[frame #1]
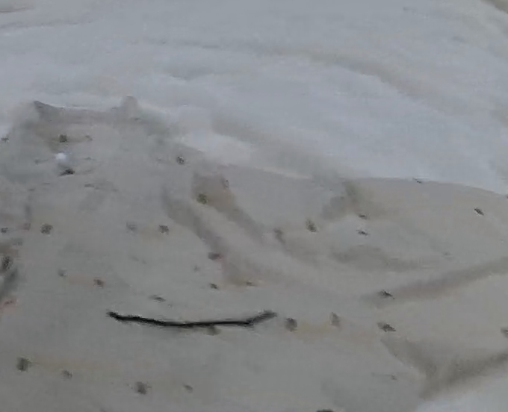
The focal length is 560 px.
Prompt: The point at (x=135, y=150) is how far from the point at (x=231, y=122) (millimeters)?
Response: 108

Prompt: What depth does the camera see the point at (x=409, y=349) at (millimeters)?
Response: 325

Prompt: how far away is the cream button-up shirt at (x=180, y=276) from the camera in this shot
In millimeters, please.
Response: 368

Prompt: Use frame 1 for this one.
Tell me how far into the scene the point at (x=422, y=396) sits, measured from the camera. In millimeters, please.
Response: 296

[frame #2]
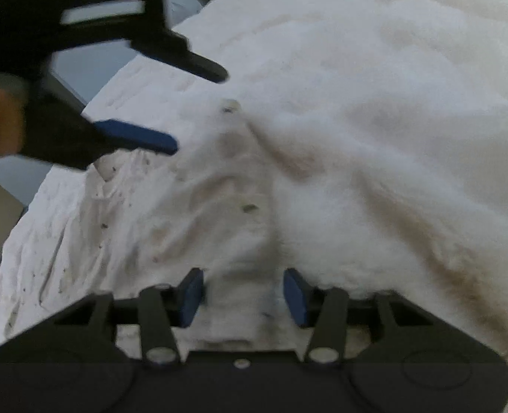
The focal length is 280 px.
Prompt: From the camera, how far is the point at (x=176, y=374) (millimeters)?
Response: 49

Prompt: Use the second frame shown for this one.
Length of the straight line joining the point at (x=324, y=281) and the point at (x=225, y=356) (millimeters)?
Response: 73

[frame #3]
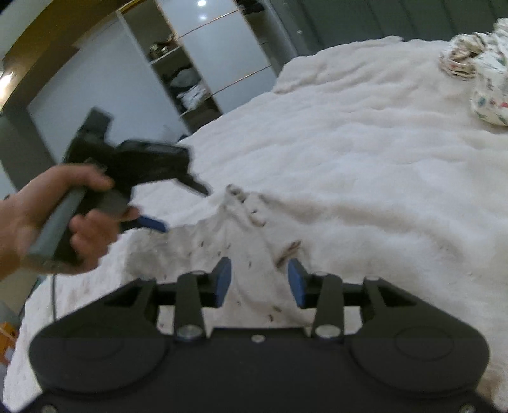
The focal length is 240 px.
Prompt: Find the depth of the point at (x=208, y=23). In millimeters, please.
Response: 1558

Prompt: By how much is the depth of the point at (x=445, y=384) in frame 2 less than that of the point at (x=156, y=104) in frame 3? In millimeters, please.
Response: 2006

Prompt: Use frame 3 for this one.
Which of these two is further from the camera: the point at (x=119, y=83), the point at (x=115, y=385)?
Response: point at (x=119, y=83)

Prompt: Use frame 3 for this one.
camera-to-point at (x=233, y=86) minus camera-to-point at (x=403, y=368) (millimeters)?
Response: 1866

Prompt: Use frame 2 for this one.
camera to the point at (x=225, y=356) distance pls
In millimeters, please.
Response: 58

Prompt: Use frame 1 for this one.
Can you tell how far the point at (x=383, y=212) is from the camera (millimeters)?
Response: 436

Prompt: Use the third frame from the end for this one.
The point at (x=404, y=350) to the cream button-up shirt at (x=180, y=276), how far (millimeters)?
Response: 154

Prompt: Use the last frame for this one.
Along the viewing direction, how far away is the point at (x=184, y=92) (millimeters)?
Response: 1923

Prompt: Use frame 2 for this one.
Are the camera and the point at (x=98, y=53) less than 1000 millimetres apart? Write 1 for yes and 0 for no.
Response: 0

